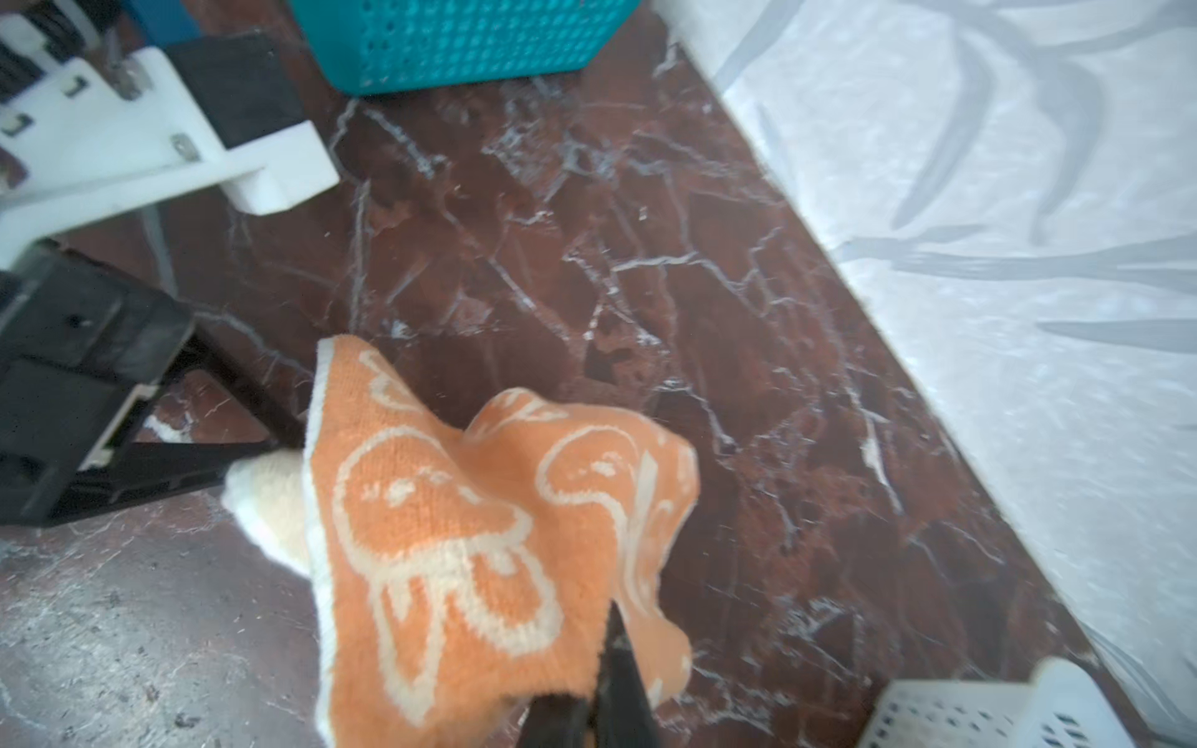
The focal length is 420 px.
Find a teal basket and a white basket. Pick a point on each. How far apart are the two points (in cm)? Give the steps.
Teal basket: pixel (384, 45), depth ≈ 23.4 cm
White basket: pixel (1049, 712), depth ≈ 23.1 cm
Offset in the image plane ≈ 50.4 cm
Depth offset = 23.4 - 23.1 = 0.3 cm
Straight-line distance = √(offset in the image plane² + depth offset²) = √(50.4² + 0.3²) = 50.4 cm
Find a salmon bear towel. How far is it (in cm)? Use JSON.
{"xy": [421, 572], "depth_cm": 8.5}
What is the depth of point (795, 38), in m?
0.369
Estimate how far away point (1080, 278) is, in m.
0.324
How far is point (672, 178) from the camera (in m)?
0.356
